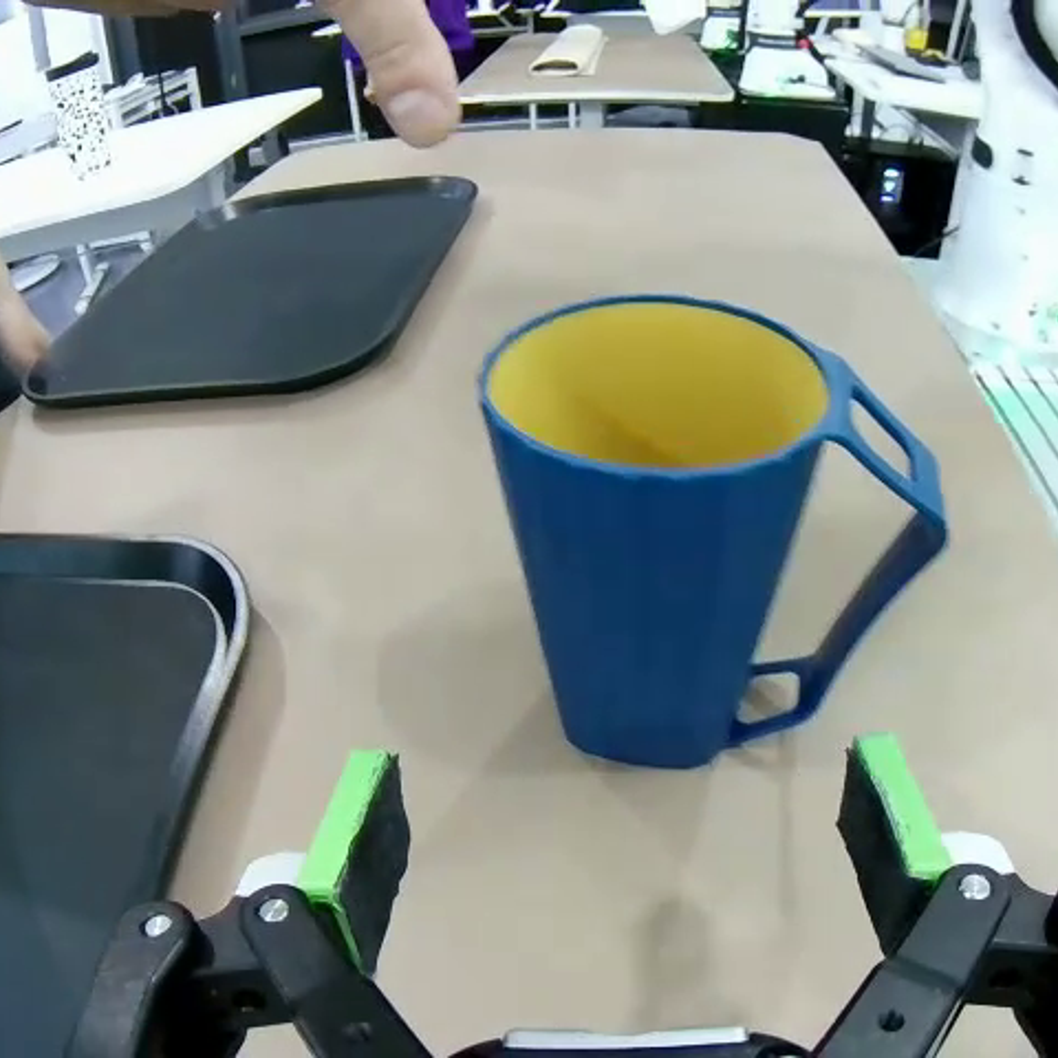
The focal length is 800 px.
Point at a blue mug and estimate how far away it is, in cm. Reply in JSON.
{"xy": [660, 428], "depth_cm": 21.4}
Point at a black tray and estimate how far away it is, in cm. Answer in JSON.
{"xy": [91, 651], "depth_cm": 25.5}
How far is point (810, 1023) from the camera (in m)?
0.17
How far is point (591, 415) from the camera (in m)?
0.21
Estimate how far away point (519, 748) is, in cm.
23.6
